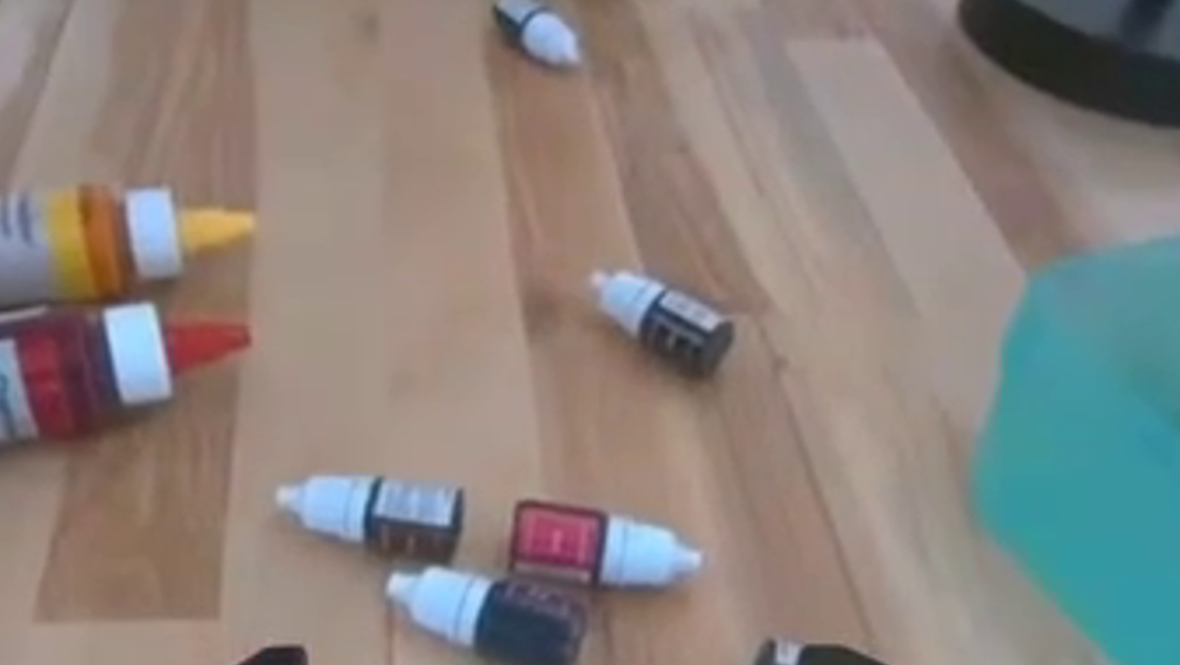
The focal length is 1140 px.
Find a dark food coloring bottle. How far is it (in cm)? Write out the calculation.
Location: (670, 323)
Endpoints: (596, 273), (722, 356)
Size in the image = √((722 - 596)² + (356 - 273)²) = 151 px
Actual size ≈ 4.9 cm
Depth = focal length × actual size / size in the image = 1140 × 4.9 / 151 = 37.0 cm
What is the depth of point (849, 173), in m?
0.43
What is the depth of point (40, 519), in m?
0.31
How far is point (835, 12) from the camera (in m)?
0.51
